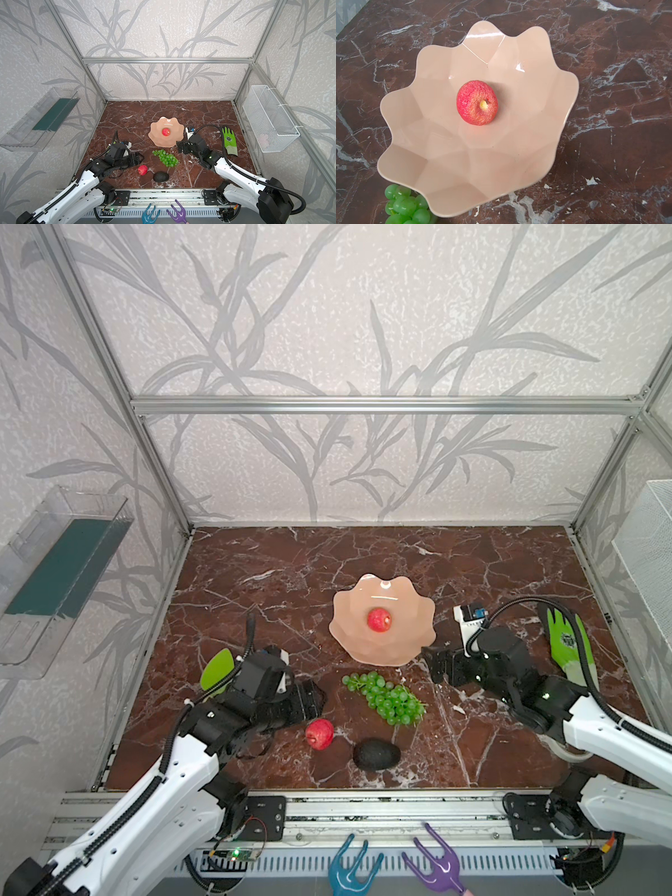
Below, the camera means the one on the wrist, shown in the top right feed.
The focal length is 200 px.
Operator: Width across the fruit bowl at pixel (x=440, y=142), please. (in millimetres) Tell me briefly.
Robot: About 240 mm, judging by the image.
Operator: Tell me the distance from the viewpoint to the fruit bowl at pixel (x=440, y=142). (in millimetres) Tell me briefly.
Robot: Around 284 mm.
